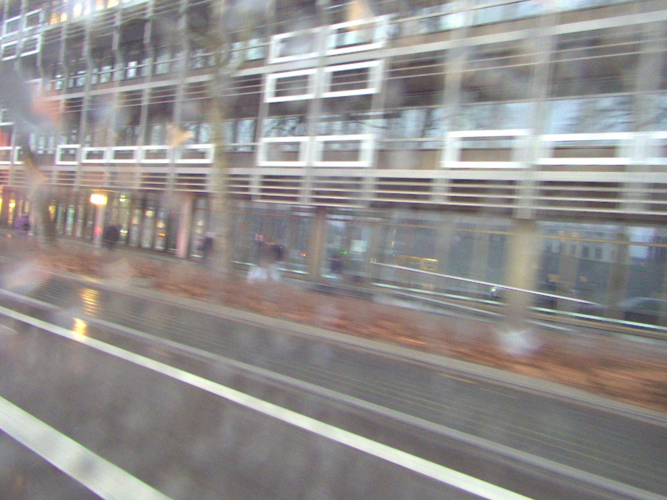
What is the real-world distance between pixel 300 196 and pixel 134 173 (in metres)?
11.6

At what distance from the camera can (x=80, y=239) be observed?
28.8 meters

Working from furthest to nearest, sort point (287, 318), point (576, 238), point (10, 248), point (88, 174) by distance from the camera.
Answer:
point (88, 174)
point (10, 248)
point (576, 238)
point (287, 318)

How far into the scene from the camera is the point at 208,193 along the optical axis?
17.9 metres

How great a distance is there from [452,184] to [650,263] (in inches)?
623

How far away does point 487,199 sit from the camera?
13.5 metres

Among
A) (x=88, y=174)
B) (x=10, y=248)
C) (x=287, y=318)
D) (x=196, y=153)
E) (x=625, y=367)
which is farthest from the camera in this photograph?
(x=88, y=174)

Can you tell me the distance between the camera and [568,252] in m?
12.4

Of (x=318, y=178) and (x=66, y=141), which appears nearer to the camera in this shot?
(x=318, y=178)

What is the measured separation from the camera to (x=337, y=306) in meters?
9.88

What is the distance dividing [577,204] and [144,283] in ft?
44.0

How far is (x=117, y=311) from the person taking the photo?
778 centimetres

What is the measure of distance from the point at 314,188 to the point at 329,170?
2.88 ft

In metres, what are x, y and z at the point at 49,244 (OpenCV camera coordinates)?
(-11.29, -0.21, 16.19)

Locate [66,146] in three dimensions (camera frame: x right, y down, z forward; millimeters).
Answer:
(-15276, -5665, 23379)

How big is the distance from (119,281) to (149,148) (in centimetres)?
1046

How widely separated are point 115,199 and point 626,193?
80.7 ft

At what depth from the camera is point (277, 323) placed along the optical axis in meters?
8.10

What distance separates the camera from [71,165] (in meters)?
23.1

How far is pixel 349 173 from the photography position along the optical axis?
580 inches

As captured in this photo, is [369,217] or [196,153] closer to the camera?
[369,217]

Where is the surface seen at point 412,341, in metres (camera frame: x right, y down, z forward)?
(1.47, 1.62, 7.60)

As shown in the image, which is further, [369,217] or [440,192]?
[369,217]
